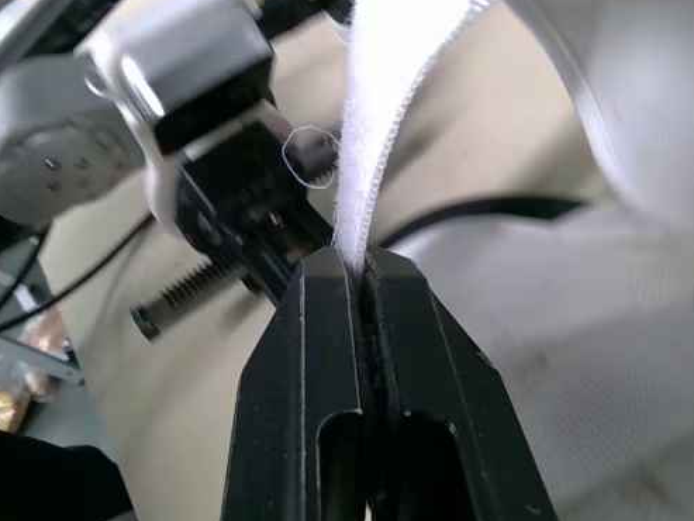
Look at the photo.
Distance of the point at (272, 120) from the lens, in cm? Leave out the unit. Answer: 19.5
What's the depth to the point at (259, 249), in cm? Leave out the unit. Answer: 19.4
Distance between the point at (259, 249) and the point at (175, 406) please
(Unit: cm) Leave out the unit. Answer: 11.3
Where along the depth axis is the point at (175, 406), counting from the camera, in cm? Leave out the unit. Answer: 26.2
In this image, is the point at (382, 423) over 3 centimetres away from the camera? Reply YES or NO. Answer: YES
